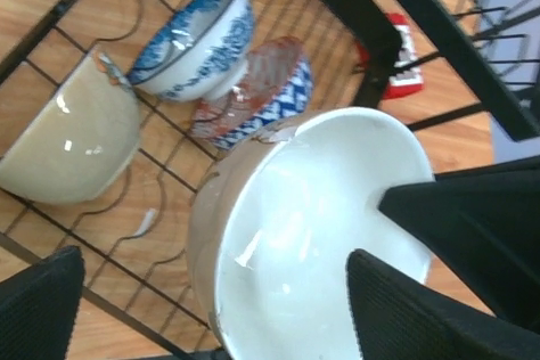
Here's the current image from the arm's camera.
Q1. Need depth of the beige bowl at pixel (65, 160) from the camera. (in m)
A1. The beige bowl at pixel (65, 160) sits 0.297 m from the camera.

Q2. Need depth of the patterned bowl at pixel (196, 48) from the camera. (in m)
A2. The patterned bowl at pixel (196, 48) sits 0.341 m from the camera.

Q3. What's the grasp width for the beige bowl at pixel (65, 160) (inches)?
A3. Width-wise, the beige bowl at pixel (65, 160) comes in at 2.5 in.

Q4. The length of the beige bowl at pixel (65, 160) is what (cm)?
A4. At full length, the beige bowl at pixel (65, 160) measures close to 9.5 cm.

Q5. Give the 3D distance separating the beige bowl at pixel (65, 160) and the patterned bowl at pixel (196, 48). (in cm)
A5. Between the beige bowl at pixel (65, 160) and the patterned bowl at pixel (196, 48), the distance is 12.0 cm.

